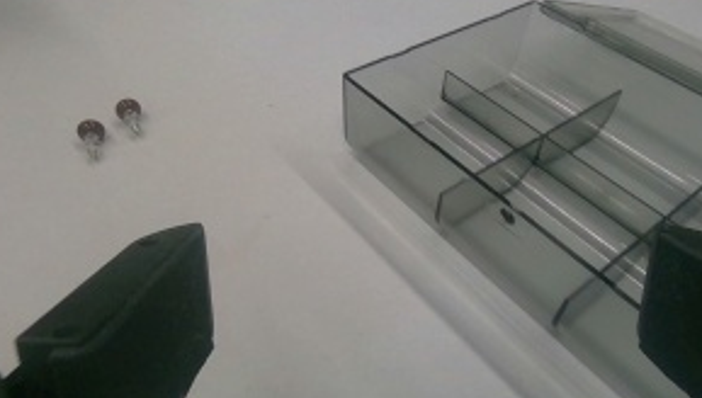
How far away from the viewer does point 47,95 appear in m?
0.274

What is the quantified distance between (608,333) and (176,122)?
0.210 metres

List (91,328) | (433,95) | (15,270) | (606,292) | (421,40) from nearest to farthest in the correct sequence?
(91,328)
(606,292)
(15,270)
(433,95)
(421,40)

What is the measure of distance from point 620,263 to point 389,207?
0.093 m

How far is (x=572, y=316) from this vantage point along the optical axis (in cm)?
17.1

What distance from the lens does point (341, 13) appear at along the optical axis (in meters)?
0.343

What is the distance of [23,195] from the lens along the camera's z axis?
22.4 cm

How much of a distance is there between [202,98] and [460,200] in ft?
0.504

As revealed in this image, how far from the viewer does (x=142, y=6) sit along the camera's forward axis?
1.124 feet

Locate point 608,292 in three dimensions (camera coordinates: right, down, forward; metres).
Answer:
(0.074, 0.027, 0.148)

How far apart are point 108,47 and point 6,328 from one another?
0.183 meters

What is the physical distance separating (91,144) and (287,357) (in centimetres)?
14.2

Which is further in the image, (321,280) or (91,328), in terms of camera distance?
(321,280)

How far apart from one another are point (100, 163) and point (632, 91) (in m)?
0.249

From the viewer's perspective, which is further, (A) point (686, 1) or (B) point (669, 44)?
(A) point (686, 1)

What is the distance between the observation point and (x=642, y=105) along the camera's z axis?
0.248m

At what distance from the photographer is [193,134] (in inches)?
10.06

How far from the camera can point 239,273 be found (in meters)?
0.200

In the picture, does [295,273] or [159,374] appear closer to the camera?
[159,374]

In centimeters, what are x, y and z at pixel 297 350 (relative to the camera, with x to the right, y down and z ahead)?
(-1.8, 5.2, 17.9)

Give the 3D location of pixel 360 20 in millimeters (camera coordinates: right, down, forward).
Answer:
(6, -113, 337)

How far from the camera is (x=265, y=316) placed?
0.188 meters

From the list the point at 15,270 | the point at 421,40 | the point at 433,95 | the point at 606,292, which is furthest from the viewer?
the point at 421,40
